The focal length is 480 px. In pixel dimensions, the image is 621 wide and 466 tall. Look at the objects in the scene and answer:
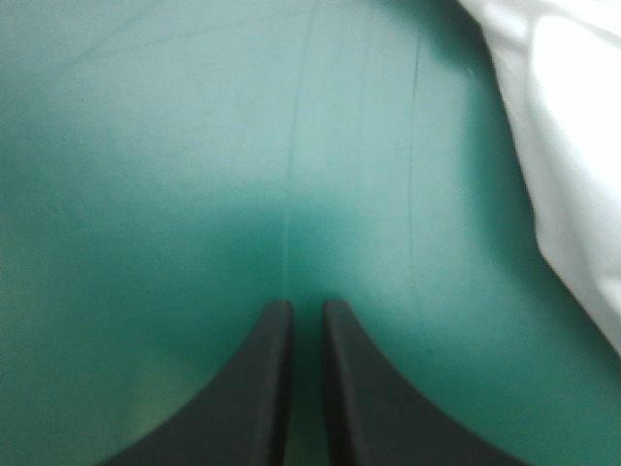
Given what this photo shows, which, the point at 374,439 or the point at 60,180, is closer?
the point at 374,439

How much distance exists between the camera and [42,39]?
0.385ft

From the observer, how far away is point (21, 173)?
4.60 inches

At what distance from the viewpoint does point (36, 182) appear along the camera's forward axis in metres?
0.117

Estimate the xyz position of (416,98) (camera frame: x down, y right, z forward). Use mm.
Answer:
(-28, 28, 121)

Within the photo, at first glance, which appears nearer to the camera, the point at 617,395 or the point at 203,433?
the point at 203,433

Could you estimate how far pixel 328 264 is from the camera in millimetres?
119

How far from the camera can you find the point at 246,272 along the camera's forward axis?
11.8 cm

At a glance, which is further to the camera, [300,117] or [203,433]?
[300,117]

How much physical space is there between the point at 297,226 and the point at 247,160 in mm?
20

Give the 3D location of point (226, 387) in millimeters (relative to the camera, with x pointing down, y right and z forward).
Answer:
(29, -13, 78)

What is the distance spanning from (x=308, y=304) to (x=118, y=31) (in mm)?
81

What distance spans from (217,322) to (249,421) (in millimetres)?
51

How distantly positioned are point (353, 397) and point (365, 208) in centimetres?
5.4

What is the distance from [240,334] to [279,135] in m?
0.050

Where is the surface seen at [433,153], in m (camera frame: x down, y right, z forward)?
(-0.014, 0.032, 0.121)

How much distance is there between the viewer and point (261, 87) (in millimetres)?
119

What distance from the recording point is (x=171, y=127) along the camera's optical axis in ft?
0.388

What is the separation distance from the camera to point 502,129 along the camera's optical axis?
122 millimetres

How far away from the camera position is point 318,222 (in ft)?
0.391

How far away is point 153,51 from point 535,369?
0.405 feet
